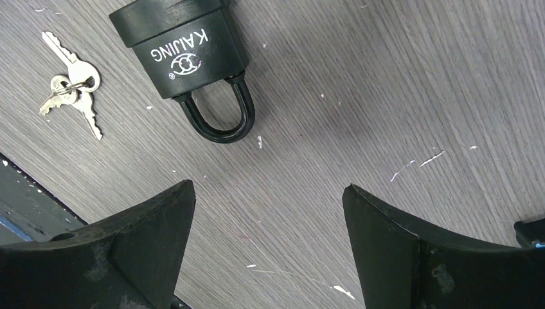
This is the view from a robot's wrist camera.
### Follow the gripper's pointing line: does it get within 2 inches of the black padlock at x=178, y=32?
No.

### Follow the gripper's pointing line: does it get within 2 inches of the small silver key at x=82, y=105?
No.

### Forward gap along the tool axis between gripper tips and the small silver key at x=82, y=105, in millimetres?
61 millimetres.

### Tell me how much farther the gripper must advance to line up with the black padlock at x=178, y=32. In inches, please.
1.9 inches.

